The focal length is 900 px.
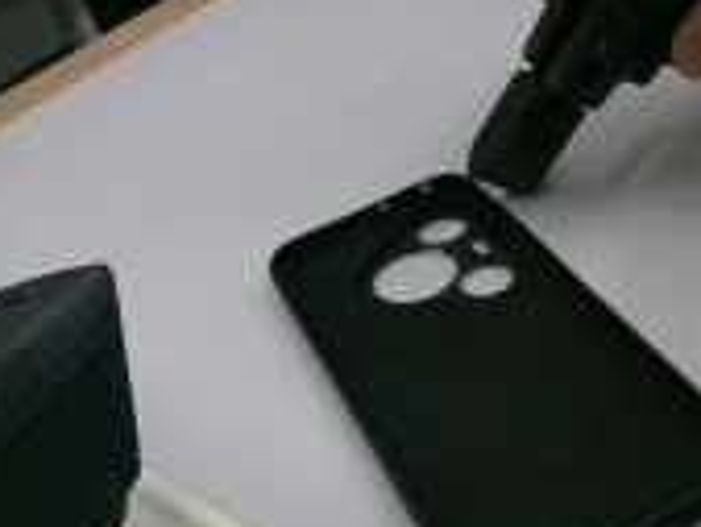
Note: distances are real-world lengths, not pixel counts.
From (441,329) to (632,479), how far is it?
0.084 m

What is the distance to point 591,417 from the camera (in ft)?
0.760

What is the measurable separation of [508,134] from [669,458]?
13.3cm

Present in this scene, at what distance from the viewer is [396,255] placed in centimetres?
31.7

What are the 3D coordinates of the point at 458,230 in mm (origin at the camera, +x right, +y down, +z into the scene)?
(39, -11, 320)

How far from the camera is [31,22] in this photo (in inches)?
75.35

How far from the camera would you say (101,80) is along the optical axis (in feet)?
1.741

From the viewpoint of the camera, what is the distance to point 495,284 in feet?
0.951

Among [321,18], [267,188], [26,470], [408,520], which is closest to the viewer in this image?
[26,470]

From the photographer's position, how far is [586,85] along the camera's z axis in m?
0.289

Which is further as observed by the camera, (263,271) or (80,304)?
(263,271)

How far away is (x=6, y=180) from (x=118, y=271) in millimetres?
127

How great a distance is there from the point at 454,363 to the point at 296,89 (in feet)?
0.758

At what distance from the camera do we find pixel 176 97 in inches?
19.00

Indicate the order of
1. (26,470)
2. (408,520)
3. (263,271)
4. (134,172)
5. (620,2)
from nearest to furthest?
(26,470)
(408,520)
(620,2)
(263,271)
(134,172)

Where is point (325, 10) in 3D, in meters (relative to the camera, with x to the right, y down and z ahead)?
(-0.012, -0.143, 0.535)

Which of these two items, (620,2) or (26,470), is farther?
(620,2)

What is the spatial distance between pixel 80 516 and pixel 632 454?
0.535 feet

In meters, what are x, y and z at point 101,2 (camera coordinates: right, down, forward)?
(-0.624, -0.661, 2.462)

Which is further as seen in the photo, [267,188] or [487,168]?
[267,188]

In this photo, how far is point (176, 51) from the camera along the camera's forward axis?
53.9 centimetres

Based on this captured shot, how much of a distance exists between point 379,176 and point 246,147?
79 mm

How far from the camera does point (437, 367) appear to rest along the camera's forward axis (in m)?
0.263
